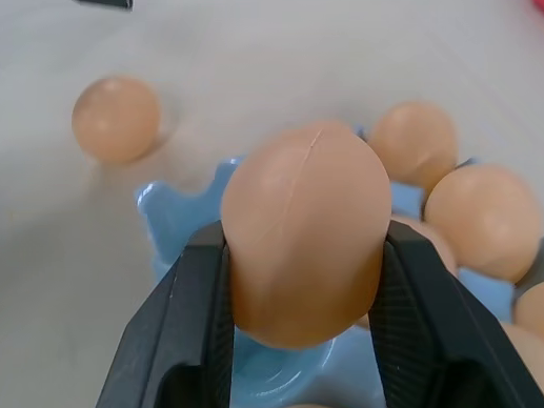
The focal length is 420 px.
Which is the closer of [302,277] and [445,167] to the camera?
[302,277]

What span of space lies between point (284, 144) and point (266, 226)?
0.058 ft

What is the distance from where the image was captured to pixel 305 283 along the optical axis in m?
0.076

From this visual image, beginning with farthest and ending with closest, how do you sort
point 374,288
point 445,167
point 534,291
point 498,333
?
point 445,167 > point 534,291 > point 374,288 > point 498,333

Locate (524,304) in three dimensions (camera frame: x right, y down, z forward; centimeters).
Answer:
(8.7, 3.5, 14.1)

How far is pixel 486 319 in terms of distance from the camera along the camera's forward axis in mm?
63

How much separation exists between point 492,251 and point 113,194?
0.574 ft

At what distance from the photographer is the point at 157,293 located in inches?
2.70

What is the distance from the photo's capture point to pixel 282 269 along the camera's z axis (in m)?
0.075

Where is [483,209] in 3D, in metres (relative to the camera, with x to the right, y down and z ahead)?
(0.082, 0.002, 0.158)

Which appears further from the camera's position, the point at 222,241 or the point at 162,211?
the point at 162,211

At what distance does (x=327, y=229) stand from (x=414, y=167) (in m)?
0.124

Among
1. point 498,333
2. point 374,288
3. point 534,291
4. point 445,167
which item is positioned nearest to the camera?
point 498,333

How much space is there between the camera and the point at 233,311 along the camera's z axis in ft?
0.268

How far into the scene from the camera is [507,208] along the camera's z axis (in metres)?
0.158

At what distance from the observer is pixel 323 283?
0.077m

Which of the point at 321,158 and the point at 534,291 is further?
the point at 534,291

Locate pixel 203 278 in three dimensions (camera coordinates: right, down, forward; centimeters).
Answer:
(-1.1, 1.2, 6.9)

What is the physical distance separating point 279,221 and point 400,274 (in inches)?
0.90

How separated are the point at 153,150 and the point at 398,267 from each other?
186 millimetres

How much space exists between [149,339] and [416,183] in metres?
0.151

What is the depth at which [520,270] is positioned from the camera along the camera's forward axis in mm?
162

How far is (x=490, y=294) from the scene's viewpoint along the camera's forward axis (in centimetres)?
15.1
